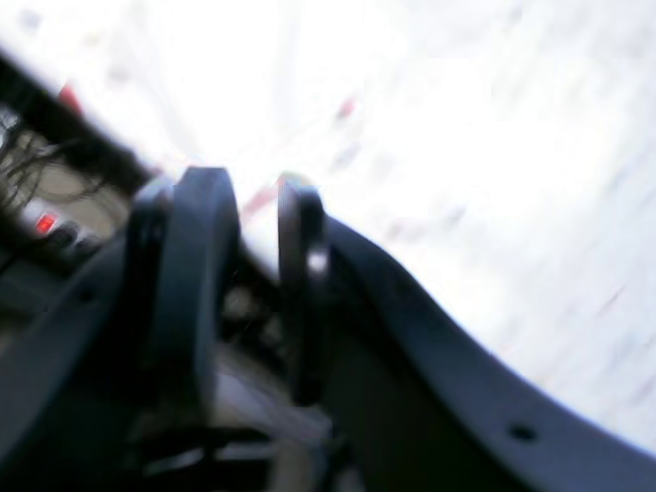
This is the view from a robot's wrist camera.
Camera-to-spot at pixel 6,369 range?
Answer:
Approx. 6.3 cm
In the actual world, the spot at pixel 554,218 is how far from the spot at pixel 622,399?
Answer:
Approx. 9.9 cm
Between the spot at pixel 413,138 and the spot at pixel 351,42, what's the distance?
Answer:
Approx. 5.6 cm
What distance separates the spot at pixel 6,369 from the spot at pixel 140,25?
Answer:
Approx. 20.0 cm
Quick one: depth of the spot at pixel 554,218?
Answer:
Approx. 30.4 cm
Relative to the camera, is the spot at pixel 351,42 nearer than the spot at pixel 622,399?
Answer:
Yes
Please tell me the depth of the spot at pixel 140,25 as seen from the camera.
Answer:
Approx. 22.3 cm
